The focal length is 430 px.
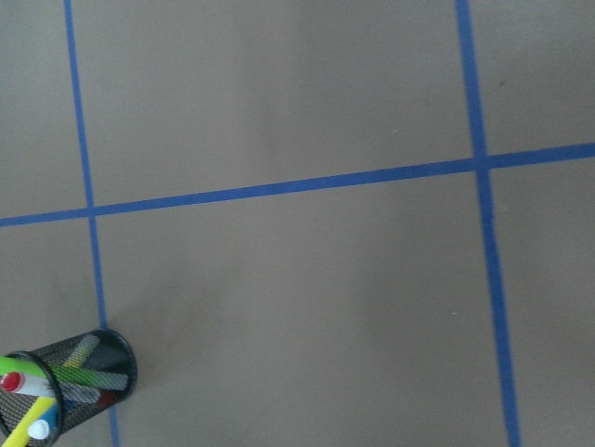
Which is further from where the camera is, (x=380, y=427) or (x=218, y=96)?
(x=218, y=96)

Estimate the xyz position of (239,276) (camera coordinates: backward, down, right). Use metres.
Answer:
(-0.402, 0.051, -0.055)

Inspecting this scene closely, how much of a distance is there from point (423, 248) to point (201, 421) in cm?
27.5

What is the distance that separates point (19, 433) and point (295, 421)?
24.1 centimetres

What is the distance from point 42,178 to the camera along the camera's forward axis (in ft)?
1.614

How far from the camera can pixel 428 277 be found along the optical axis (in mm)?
340

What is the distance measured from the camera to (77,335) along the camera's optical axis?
481mm

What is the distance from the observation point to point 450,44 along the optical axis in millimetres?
329

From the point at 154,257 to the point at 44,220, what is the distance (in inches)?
6.33

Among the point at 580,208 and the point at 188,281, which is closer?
the point at 580,208

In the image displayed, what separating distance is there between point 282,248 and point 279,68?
16.0cm

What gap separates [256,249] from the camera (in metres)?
0.395

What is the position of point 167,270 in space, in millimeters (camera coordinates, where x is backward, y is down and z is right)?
(-432, 49, -131)

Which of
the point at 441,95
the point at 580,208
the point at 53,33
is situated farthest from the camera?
the point at 53,33

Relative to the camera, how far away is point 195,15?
1.347ft

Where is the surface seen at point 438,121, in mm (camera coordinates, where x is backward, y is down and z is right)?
(-334, -78, 109)

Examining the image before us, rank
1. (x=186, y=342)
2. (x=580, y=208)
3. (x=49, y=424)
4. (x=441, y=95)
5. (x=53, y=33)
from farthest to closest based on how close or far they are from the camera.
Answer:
(x=53, y=33)
(x=186, y=342)
(x=49, y=424)
(x=441, y=95)
(x=580, y=208)

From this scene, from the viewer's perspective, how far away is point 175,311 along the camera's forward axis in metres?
0.430

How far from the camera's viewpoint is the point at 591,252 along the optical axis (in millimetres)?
299

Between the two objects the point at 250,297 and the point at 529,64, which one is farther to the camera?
the point at 250,297

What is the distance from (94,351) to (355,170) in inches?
12.24

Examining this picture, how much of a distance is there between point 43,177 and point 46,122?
2.46 inches

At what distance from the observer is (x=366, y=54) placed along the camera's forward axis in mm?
352
